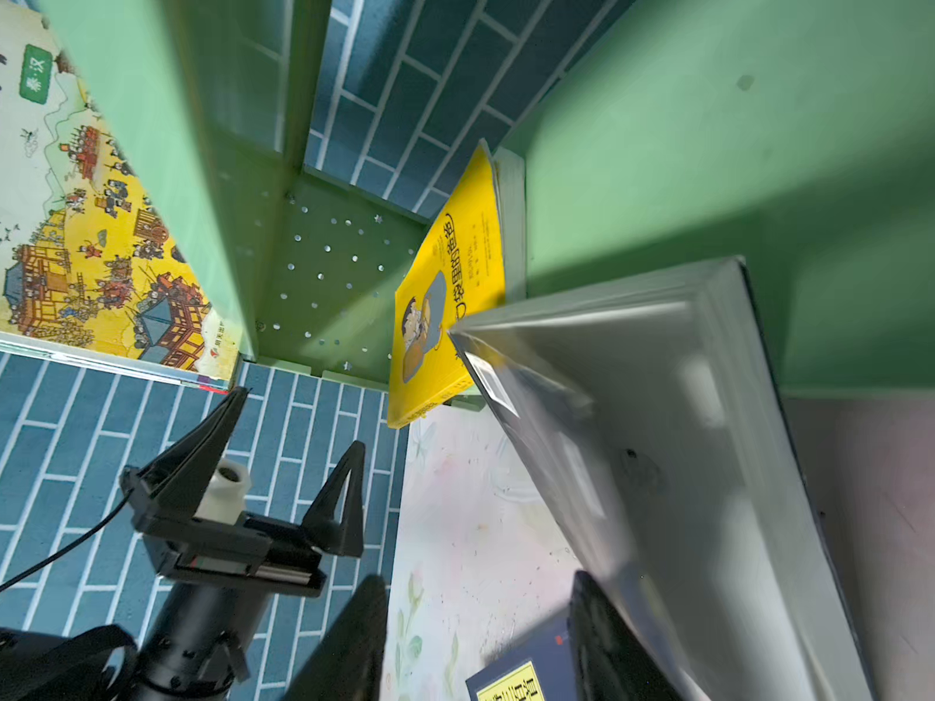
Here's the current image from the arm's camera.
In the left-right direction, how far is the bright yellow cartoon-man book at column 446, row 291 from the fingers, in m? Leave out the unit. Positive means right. -0.014
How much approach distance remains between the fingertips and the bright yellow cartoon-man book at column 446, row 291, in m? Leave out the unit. 0.247
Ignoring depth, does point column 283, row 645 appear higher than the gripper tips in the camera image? no
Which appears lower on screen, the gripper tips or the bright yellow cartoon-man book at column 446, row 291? the gripper tips
